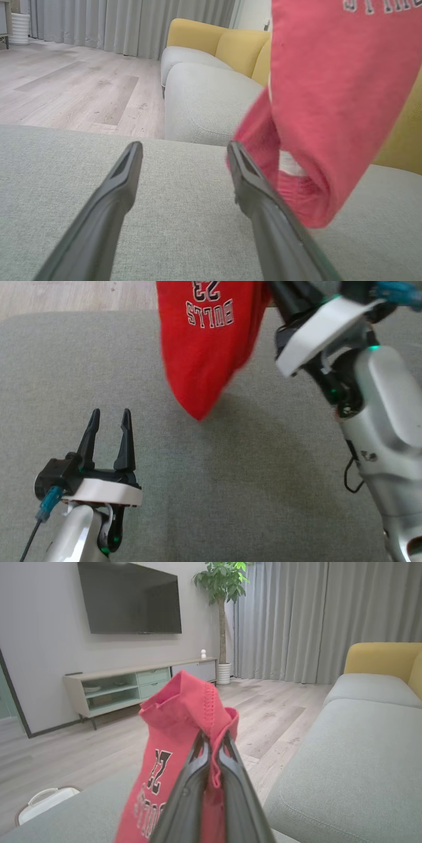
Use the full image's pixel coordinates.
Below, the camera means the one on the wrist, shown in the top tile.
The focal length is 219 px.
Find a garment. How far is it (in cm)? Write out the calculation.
Position in the image: (348, 72)
Edge pixels: (271, 43), (404, 102)
Span in the image = √((404 - 271)² + (102 - 43)²) = 145 px
Actual span ≈ 9.8 cm
Distance = focal length × actual span / span in the image = 219 × 9.8 / 145 = 14.8 cm
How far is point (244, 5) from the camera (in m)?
2.854
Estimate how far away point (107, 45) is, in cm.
337.7
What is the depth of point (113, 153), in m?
0.335
